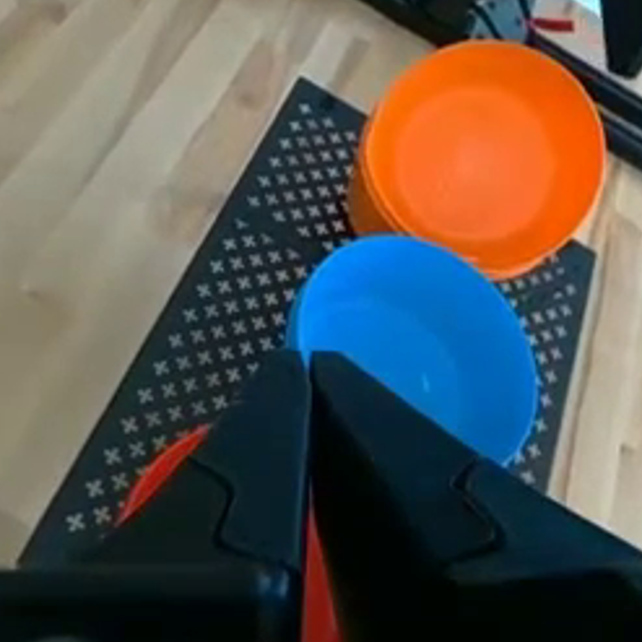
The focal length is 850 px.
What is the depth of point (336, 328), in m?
0.413
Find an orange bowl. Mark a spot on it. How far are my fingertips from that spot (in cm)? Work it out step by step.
Where the fingertips would meet: at (328, 399), depth ≈ 10.9 cm
Orange bowl: at (484, 152), depth ≈ 46.9 cm
Ahead = object depth − fingertip depth = 46.9 − 10.9 = 36.0 cm
Right of the fingertips ≈ 12.1 cm
Down from the fingertips ≈ -7.5 cm
Distance = √(ahead² + right² + down²) = √(36.0² + 12.1² + (-7.5)²) = 38.7 cm
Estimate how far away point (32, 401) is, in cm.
50.6
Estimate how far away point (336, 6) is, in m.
0.776
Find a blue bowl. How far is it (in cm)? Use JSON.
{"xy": [396, 308], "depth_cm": 42.3}
